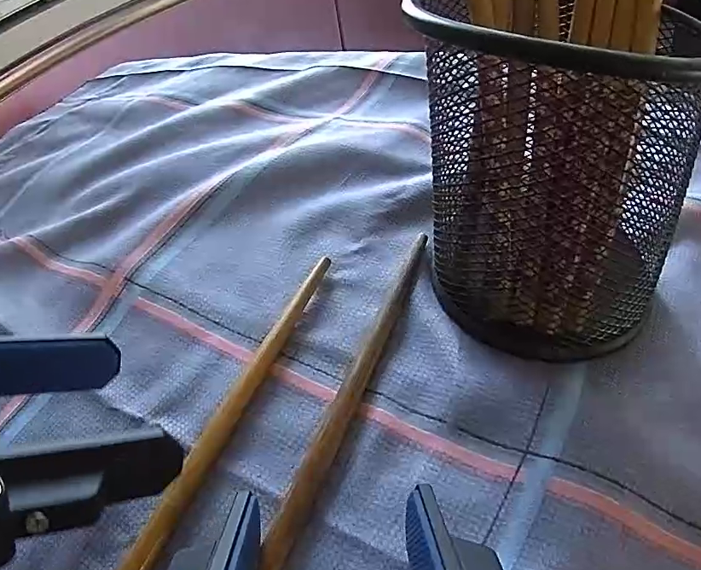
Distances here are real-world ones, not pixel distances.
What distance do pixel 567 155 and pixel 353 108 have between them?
197 millimetres

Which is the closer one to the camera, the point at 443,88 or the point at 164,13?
the point at 443,88

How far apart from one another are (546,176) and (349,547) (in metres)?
0.10

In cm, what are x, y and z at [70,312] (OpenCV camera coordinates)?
(-11.5, 0.8, 19.4)

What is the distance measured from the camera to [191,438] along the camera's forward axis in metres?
0.14

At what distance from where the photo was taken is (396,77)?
303 millimetres

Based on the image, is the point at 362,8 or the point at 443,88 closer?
the point at 443,88

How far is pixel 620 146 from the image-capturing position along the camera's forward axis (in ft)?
0.34

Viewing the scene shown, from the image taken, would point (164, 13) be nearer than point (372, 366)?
No

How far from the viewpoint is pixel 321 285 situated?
7.30 inches

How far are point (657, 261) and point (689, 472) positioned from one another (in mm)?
60

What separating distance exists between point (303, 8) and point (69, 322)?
879 millimetres

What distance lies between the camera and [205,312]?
0.599 ft

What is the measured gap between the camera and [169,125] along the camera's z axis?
30.1 centimetres

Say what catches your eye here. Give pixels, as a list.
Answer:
- black mesh holder (558, 196)

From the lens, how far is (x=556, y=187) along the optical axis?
0.12 m

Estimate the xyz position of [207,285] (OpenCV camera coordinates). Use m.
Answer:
(-0.053, -0.001, 0.192)

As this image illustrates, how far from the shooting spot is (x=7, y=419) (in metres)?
0.16
